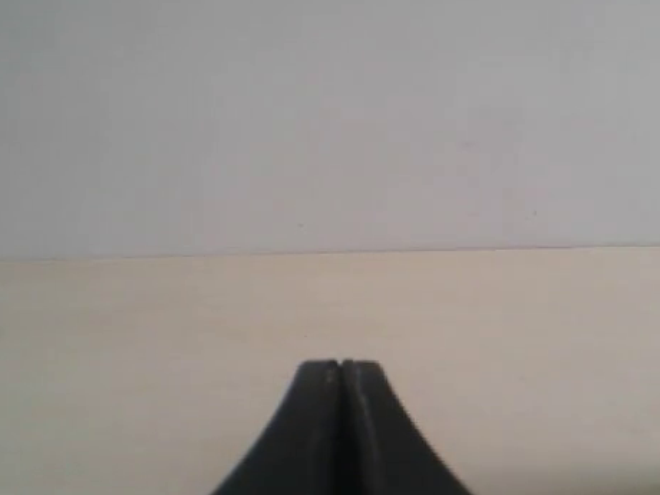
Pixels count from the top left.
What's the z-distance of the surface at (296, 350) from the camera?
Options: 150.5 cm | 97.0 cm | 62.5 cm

62.5 cm

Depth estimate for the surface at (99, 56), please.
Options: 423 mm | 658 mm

658 mm

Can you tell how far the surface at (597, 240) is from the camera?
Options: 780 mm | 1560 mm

780 mm

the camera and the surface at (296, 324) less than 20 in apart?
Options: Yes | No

No

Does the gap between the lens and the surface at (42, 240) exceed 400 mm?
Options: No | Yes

Yes

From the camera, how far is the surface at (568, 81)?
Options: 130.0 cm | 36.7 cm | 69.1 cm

69.1 cm

